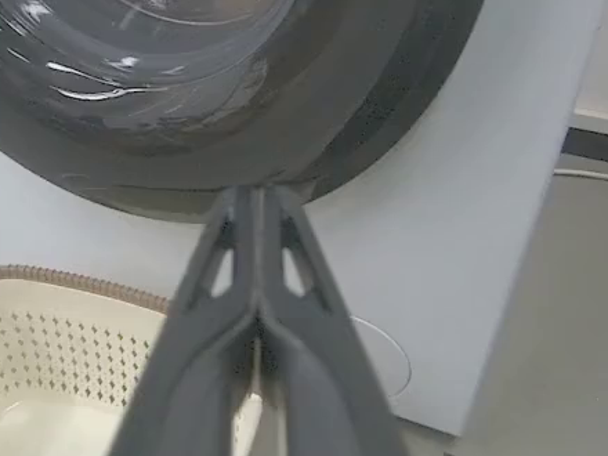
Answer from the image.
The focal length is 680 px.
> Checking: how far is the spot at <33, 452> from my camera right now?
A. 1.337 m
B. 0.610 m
B
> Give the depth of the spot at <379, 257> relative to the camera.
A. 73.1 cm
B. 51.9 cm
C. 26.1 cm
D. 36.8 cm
B
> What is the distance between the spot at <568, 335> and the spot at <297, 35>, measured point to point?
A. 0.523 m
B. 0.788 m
A
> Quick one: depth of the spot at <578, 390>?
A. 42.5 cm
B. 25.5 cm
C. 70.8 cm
C
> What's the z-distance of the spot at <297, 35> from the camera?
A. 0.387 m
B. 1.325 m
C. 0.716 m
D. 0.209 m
A
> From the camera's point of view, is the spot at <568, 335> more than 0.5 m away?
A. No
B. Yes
B
